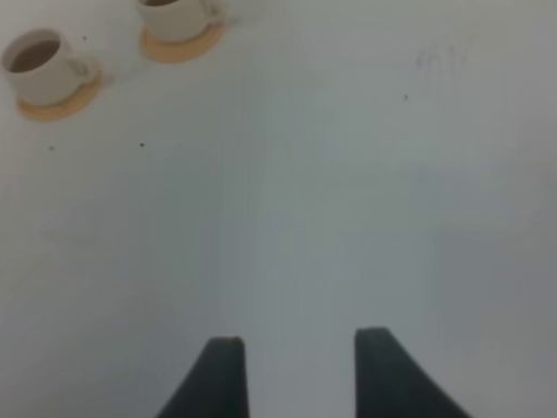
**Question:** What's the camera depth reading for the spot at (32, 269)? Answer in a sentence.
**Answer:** The spot at (32, 269) has a depth from the camera of 45 centimetres.

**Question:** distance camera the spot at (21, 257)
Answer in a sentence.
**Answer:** The image puts the spot at (21, 257) at a depth of 46 centimetres.

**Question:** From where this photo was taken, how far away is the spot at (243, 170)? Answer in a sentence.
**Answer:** Looking through the camera, the spot at (243, 170) is about 47 centimetres away.

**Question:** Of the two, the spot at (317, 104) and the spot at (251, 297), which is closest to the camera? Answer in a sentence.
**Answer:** Comparing the spot at (317, 104) and the spot at (251, 297), the smaller distance from the camera belongs to the spot at (251, 297).

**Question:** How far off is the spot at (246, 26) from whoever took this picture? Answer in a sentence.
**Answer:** Along the camera's viewing axis, the spot at (246, 26) is 56 centimetres out.

